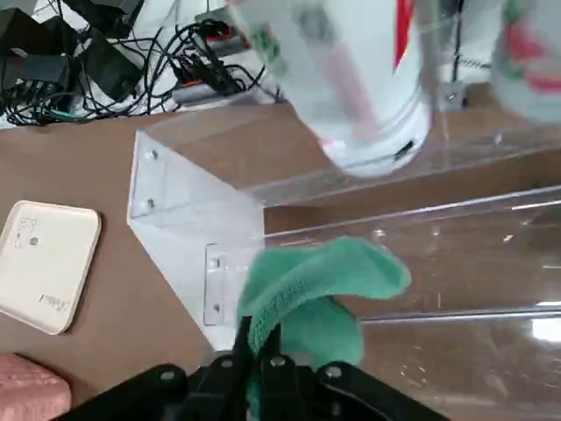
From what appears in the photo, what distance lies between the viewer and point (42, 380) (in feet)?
1.66

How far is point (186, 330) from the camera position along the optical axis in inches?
18.33

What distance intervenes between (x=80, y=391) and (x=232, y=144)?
0.45 m

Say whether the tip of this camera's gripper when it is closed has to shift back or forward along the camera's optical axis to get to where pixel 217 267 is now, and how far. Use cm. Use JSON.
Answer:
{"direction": "forward", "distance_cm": 18.3}

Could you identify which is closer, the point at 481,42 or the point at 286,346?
the point at 286,346

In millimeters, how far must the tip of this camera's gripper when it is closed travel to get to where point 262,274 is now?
26

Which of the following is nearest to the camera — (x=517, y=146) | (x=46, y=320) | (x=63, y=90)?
(x=517, y=146)

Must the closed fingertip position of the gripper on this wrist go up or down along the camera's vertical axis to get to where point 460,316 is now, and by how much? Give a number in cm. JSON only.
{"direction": "down", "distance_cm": 4.8}

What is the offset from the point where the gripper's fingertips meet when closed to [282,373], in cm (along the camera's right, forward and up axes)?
(0.9, -5.3, 0.6)

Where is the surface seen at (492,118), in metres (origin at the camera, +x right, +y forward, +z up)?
(0.228, 0.365, 0.101)

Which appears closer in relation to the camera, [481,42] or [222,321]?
[222,321]

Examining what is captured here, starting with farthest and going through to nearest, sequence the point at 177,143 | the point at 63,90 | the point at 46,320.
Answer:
the point at 63,90 → the point at 46,320 → the point at 177,143

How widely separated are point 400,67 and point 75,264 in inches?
24.80

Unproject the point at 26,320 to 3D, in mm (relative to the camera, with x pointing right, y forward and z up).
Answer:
(-459, 607, -196)

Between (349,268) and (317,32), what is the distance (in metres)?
0.10

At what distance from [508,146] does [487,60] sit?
0.12 metres

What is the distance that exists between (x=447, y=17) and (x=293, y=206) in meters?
0.30

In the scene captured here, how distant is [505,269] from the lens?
0.33 metres

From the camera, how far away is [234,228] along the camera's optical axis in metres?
0.38

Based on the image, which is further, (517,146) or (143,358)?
(143,358)

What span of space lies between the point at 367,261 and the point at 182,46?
562 mm

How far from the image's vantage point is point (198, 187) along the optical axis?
13.08 inches

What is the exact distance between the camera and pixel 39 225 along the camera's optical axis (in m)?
0.67

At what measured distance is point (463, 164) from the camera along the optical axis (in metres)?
0.37

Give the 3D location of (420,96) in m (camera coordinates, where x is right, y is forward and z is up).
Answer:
(0.068, 0.165, 0.057)

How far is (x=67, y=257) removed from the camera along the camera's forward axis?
0.61 m

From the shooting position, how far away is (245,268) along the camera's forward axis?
0.39 metres
